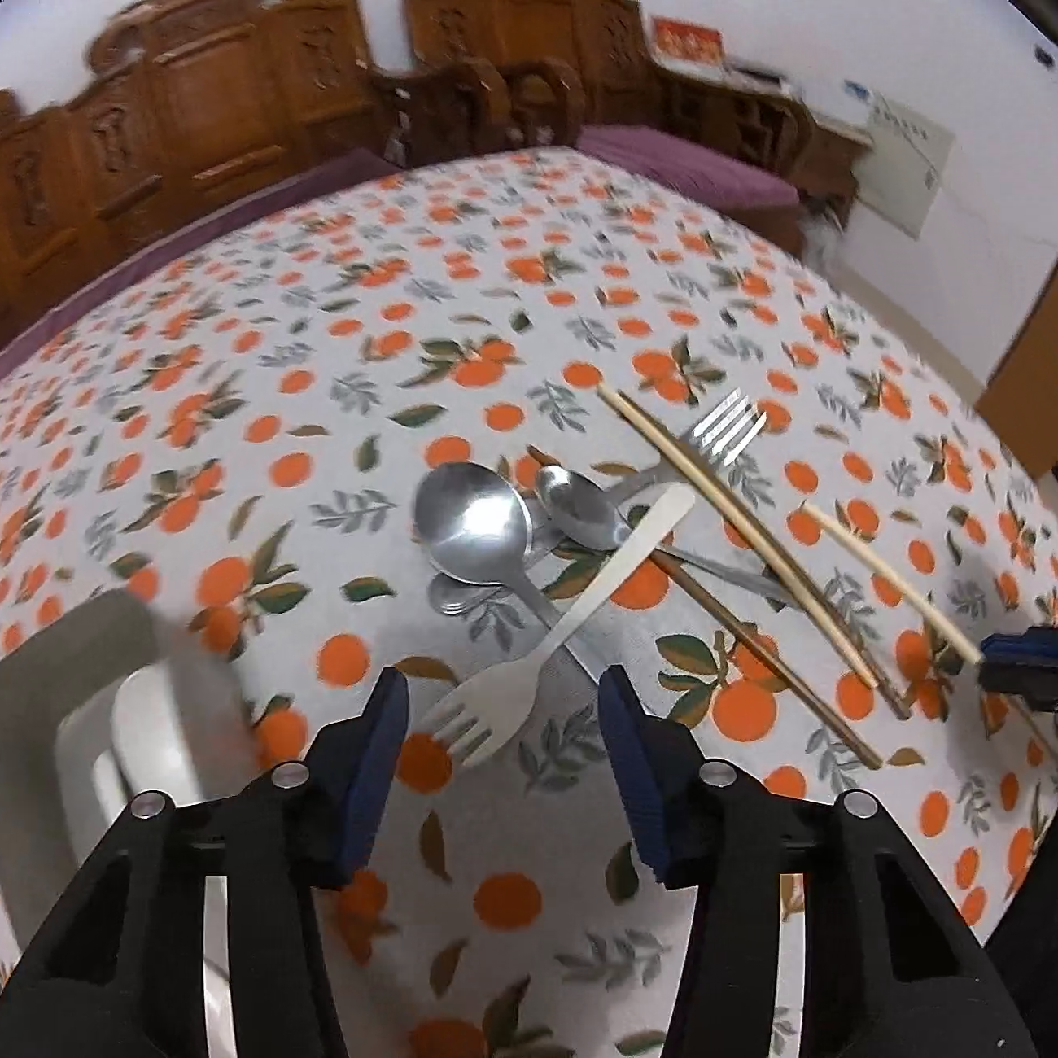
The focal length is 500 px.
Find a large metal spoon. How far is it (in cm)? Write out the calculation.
Position in the image: (471, 519)
Edges: (473, 584), (518, 494)
Apparent size = sqrt((518 - 473)^2 + (584 - 494)^2) = 101 px
Actual size: about 3.8 cm
Depth = focal length * actual size / apparent size = 500 * 3.8 / 101 = 18.8 cm
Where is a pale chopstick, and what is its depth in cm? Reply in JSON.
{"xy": [620, 402], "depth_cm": 23.6}
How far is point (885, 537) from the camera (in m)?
0.20
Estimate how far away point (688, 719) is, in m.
0.17
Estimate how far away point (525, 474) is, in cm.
22.1
